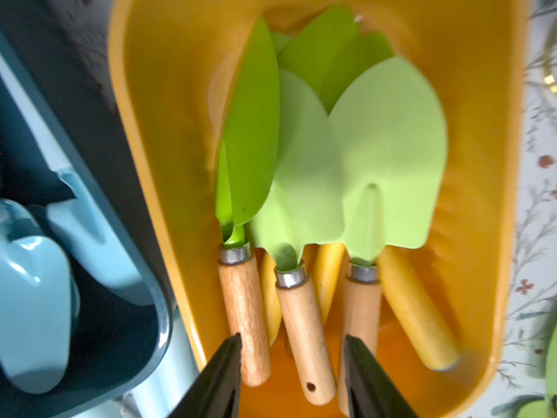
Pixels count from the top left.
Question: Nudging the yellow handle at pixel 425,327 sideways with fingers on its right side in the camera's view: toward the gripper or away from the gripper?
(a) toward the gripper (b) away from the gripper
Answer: a

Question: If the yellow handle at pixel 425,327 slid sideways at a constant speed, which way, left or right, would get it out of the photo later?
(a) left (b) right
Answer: a

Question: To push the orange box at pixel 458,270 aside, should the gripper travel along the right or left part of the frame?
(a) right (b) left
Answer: a

